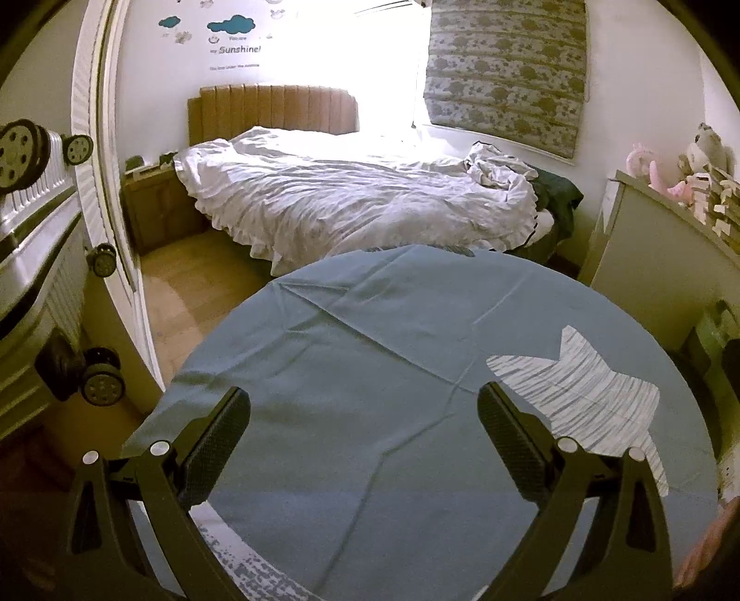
[request] Find the white duvet and give the pixel.
[reply] [352, 199]
[request] how far point [404, 489] from point [215, 314]
Report lengths in cm.
[reply] around 105.8 cm
[request] How far back from the lens is the blue cloth at [370, 332] (cm)?
[reply] around 21.9 cm
[request] Camera distance of point [157, 346] (cm)?
[reply] around 84.2 cm
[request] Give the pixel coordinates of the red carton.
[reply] no red carton in view
